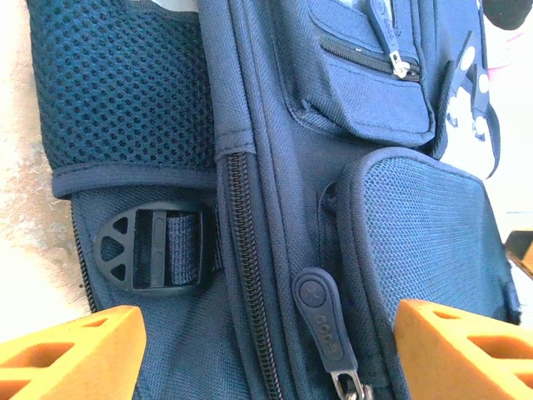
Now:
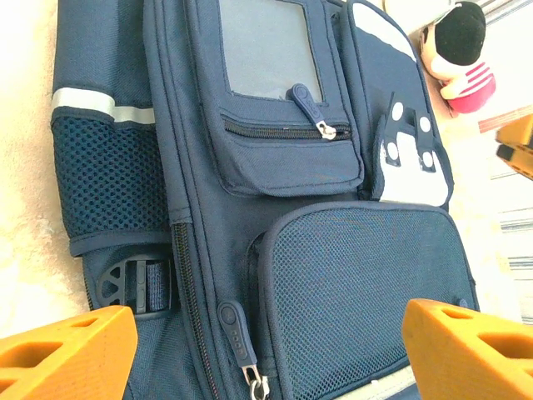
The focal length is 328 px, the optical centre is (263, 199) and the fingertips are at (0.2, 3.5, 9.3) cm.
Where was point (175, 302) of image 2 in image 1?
[206, 274]
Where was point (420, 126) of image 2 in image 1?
[478, 84]
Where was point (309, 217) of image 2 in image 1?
[392, 162]
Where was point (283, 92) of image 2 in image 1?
[356, 1]
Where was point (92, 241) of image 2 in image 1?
[87, 175]
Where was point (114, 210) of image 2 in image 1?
[121, 132]
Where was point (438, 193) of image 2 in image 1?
[485, 166]
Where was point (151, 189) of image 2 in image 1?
[179, 107]
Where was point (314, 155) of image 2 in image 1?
[387, 92]
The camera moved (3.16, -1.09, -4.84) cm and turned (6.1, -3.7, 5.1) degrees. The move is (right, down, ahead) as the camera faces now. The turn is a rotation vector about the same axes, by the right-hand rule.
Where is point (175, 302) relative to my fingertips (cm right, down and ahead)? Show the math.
Match in image 1: (206, 274)
Lens distortion: small
Without the rotation = (206, 274) rotated by (-6.1, 3.7, -5.1) degrees = (235, 315)
Disparity in x = 235 - 175 = 60 px
Pixels from centre = 235 - 263 = -28 px
Depth = (focal length * move right - pixels from centre * move ahead) / disparity = (328 * 3.16 - (-28) * (-4.84)) / 60 = (1036.48 - 135.52) / 60 = 900.96 / 60 = 15.0 cm
Right of the camera = (x - centre x) * depth / focal length = (175 - 263) * 15.0 / 328 = -4.0 cm
Down from the camera = (y - centre y) * depth / focal length = (302 - 199) * 15.0 / 328 = 4.7 cm
Offset = (right, down, depth) - fingertips = (-4.0, 4.7, 15.0) - (0.2, 3.5, 9.3) = (-4.2, 1.2, 5.7) cm
Between the fingers? no
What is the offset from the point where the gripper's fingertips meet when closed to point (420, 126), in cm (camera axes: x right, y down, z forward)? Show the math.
Match in image 1: (478, 84)
Lens distortion: small
Without the rotation = (478, 84) rotated by (-6.1, 3.7, -5.1) degrees = (492, 98)
Disparity in x = 492 - 420 = 72 px
Pixels from centre = 492 - 263 = 229 px
Depth = (focal length * move right - pixels from centre * move ahead) / disparity = (328 * 3.16 - 229 * (-4.84)) / 72 = (1036.48 - (-1108.36)) / 72 = 2144.84 / 72 = 29.8 cm
Right of the camera ≈ 14.4 cm
Down from the camera ≈ -6.8 cm
Offset = (right, down, depth) - fingertips = (14.4, -6.8, 29.8) - (0.2, 3.5, 9.3) = (14.2, -10.3, 20.5) cm
Between the fingers? no
